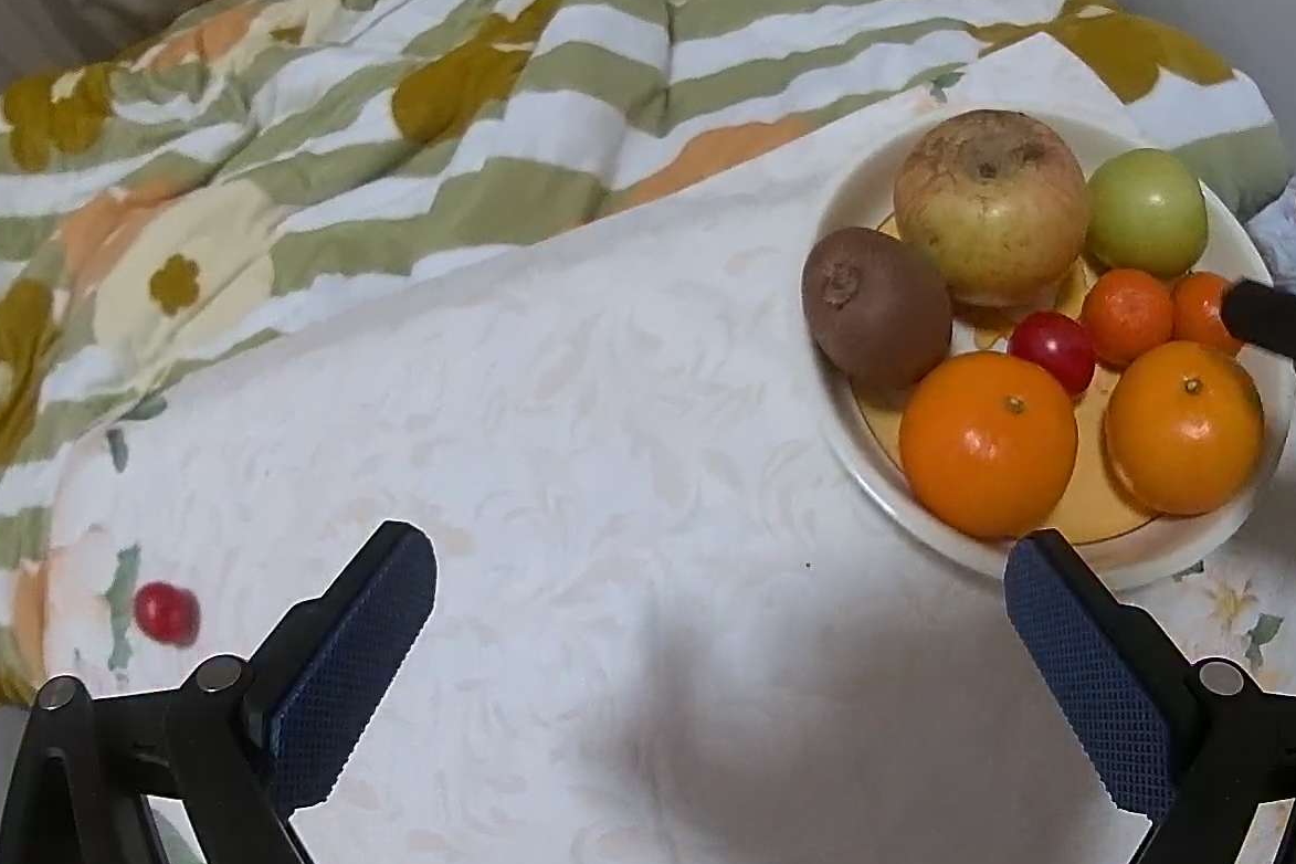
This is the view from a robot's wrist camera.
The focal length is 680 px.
Q1. Can you estimate how far the kiwi at pixel <878, 311> is from the red fruit at pixel <1050, 340>?
A. 69 mm
B. 46 mm
C. 31 mm
D. 103 mm
A1. A

Q2. Is the kiwi's width under 100 mm?
A. Yes
B. No
A2. A

Q3. which one is more distant the red fruit at pixel <1050, 340> or the white plate
A. the red fruit
B. the white plate
A3. A

